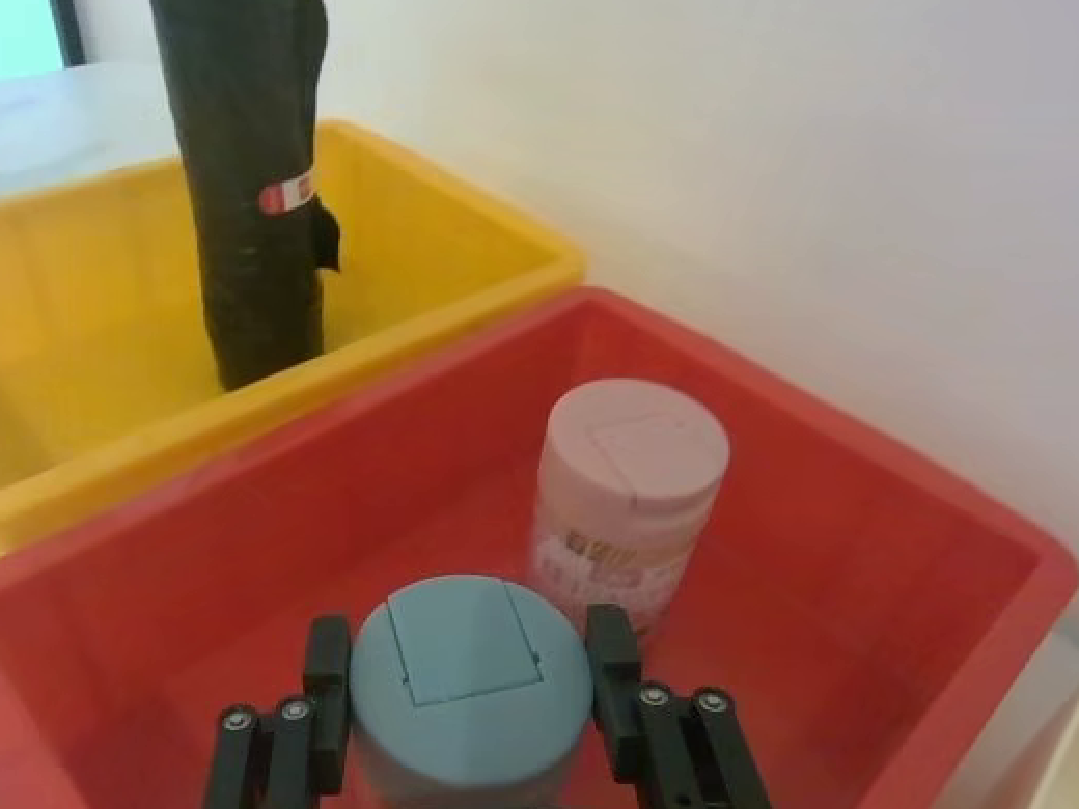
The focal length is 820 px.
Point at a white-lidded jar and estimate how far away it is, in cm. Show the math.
Pixel: (633, 463)
Edges: (541, 490), (704, 523)
Size in the image = √((704 - 541)² + (523 - 490)²) = 166 px
Real size ≈ 4.4 cm
Depth = focal length × real size / size in the image = 820 × 4.4 / 166 = 21.7 cm
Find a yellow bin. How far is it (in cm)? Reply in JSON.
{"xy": [15, 339], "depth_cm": 35.9}
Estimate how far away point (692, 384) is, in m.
0.278
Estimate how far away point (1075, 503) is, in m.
0.273
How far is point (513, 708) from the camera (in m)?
0.161
